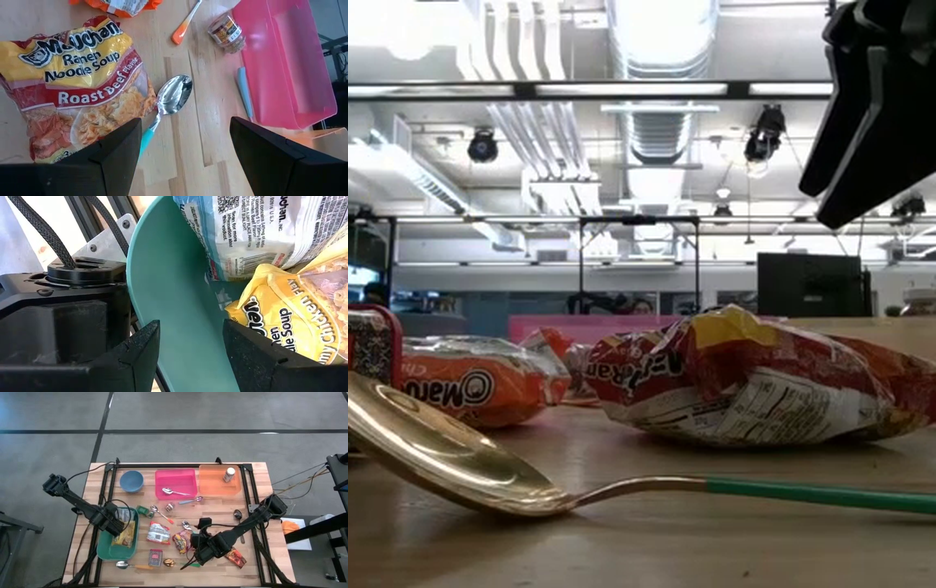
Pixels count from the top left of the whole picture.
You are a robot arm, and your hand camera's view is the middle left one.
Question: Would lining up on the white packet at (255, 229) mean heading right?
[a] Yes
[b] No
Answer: [a]

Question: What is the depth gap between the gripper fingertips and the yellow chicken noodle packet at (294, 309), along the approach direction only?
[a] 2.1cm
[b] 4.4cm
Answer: [a]

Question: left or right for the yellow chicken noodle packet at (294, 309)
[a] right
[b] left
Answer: [a]

